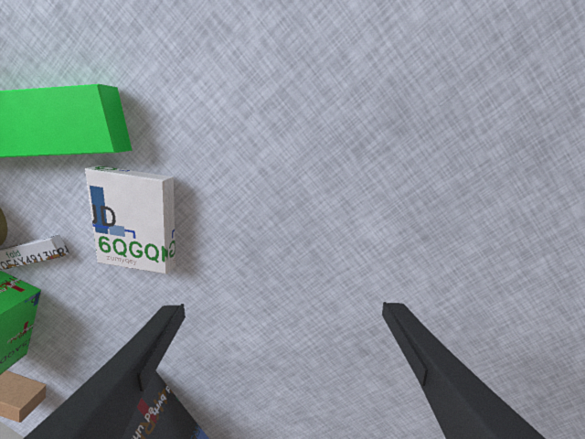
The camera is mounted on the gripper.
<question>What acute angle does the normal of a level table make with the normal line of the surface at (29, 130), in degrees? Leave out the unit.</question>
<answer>0</answer>
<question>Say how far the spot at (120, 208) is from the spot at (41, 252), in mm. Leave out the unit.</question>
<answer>75</answer>
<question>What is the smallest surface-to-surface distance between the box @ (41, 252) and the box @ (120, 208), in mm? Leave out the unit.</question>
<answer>29</answer>
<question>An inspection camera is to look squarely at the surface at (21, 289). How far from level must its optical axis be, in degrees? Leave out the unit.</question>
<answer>0</answer>
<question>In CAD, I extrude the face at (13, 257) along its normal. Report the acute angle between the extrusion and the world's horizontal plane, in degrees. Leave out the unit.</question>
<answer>90</answer>
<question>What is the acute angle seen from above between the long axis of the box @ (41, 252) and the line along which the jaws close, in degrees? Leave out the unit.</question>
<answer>15</answer>
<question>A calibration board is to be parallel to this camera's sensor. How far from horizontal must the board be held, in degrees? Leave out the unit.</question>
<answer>20</answer>
